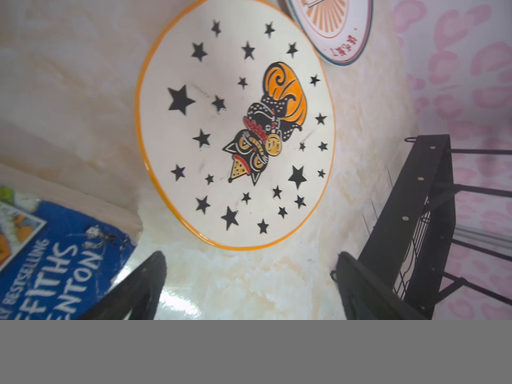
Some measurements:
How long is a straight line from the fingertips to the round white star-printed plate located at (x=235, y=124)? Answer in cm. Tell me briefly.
The round white star-printed plate located at (x=235, y=124) lies roughly 11.6 centimeters from the fingertips.

